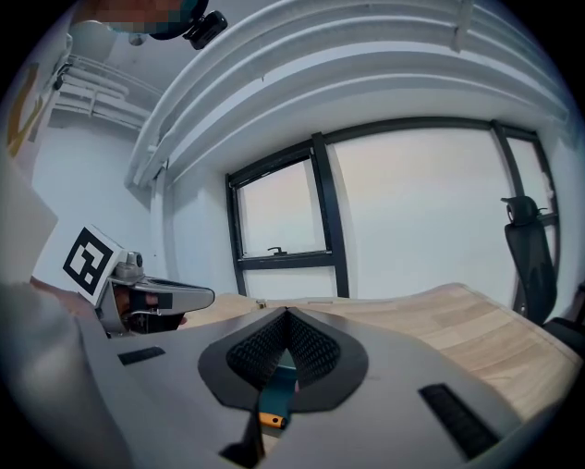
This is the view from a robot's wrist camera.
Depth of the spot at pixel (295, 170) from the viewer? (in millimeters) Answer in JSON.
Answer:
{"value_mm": 983}
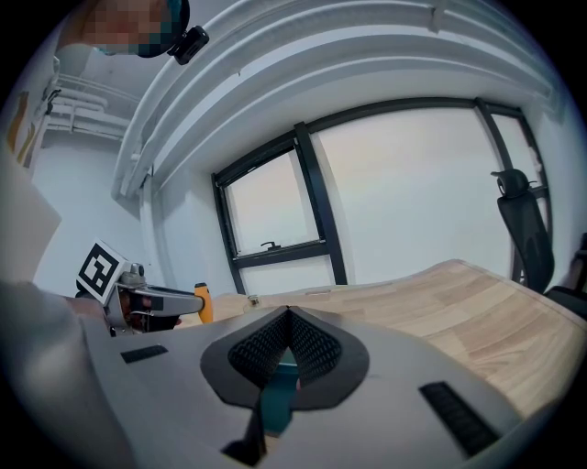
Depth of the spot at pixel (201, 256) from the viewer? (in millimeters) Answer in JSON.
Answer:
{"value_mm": 900}
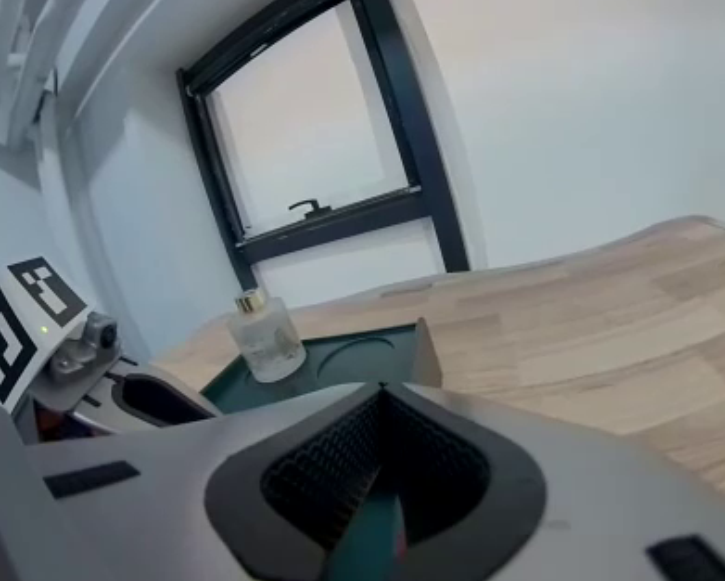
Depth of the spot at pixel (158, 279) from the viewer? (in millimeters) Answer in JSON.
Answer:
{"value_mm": 1003}
